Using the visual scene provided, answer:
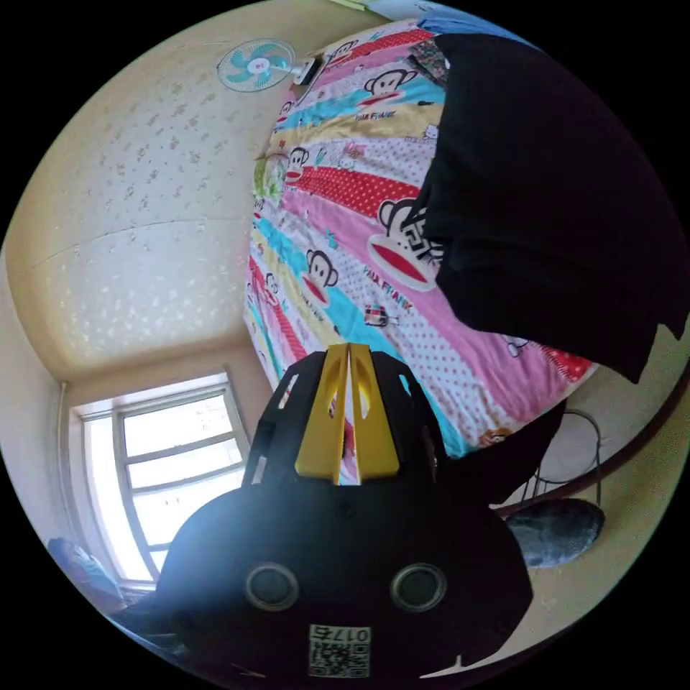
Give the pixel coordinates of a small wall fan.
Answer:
[257, 65]

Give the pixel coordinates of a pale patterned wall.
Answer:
[144,215]

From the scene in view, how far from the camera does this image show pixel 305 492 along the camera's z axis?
0.048m

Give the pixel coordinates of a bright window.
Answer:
(180, 467)

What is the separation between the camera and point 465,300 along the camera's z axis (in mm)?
203

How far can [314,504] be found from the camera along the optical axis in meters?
0.045

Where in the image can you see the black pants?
(546, 201)

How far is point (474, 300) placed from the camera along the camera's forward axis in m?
0.193
